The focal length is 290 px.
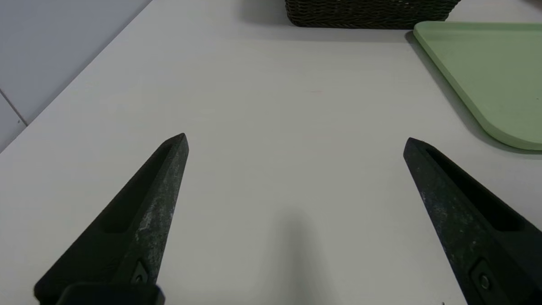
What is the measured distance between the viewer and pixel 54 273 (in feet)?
0.21

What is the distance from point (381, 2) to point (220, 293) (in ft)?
1.37

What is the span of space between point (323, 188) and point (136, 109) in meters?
0.20

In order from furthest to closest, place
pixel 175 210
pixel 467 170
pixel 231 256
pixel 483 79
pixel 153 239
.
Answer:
pixel 483 79, pixel 467 170, pixel 175 210, pixel 231 256, pixel 153 239

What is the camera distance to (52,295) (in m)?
0.06

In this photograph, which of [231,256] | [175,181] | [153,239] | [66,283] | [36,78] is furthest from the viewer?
[36,78]

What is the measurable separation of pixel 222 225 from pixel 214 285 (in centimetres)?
4.0

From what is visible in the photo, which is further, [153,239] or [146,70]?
[146,70]

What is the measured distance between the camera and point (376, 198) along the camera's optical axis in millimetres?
211

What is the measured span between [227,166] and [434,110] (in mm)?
212

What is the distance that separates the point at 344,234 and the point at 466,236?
4.45 inches

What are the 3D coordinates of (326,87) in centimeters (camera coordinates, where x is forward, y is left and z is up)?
(32.0, -6.1, 7.1)

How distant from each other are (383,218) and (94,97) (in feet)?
1.00

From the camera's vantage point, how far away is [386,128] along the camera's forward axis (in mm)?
268

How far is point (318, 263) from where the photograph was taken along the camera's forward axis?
178 millimetres

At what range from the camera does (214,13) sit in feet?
1.59

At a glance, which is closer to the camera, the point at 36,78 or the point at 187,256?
the point at 187,256

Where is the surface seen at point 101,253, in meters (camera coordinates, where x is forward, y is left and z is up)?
(0.068, 0.040, -0.024)

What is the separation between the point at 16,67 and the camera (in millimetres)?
263

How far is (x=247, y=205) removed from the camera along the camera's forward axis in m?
0.21

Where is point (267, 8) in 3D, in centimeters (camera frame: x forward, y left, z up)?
(50.2, 0.6, 24.8)

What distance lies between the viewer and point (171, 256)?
18.1 cm

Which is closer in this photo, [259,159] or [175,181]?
[175,181]
